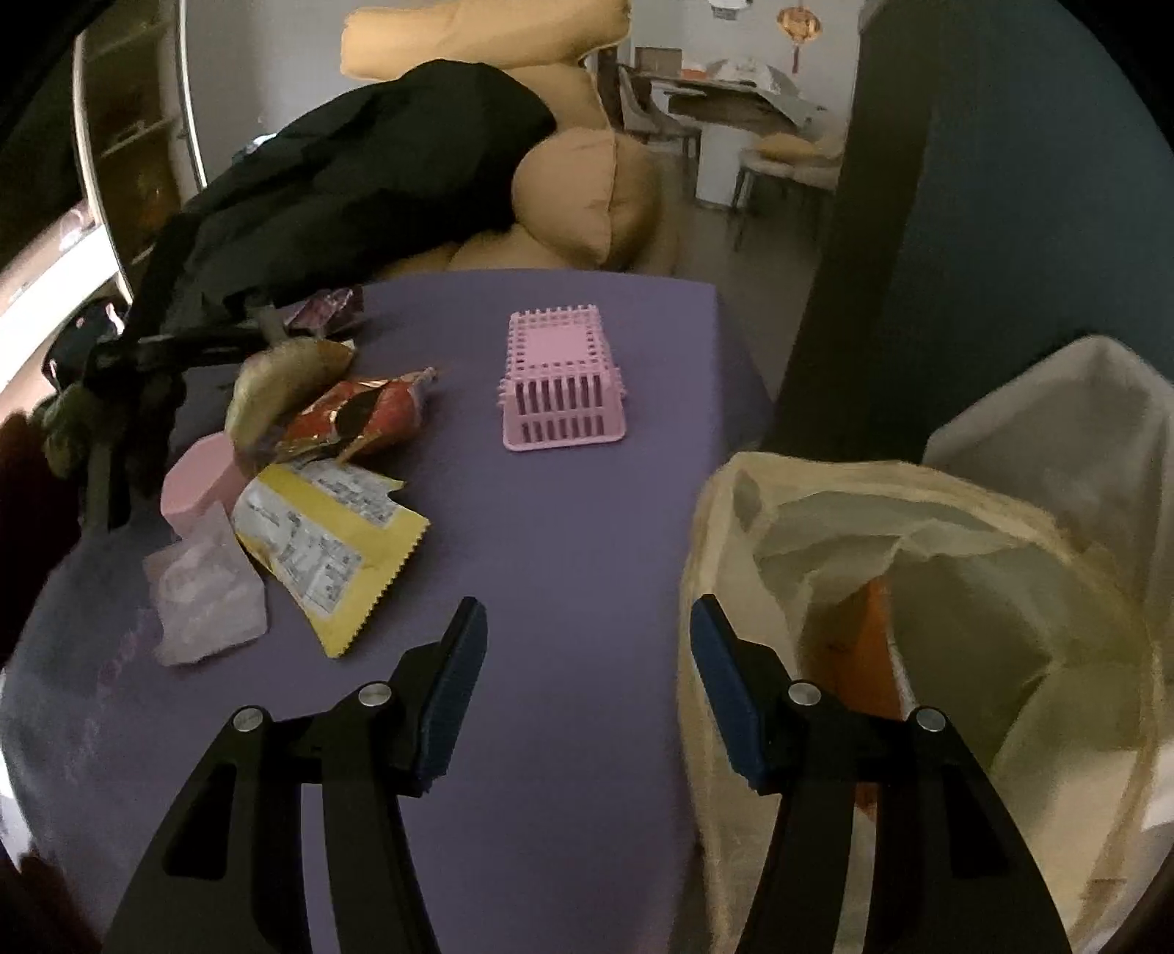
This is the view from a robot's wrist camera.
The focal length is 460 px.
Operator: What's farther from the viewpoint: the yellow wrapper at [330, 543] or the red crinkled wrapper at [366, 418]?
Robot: Farther: the red crinkled wrapper
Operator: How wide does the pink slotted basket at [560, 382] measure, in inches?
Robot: About 2.1 in, judging by the image.
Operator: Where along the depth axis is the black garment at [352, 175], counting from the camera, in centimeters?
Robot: 42.0 cm.
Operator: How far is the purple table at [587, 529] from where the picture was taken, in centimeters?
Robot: That's 18.1 cm.
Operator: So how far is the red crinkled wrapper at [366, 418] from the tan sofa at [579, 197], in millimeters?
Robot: Roughly 328 mm in a straight line.
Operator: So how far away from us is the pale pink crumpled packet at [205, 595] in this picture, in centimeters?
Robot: Looks like 15.1 cm.
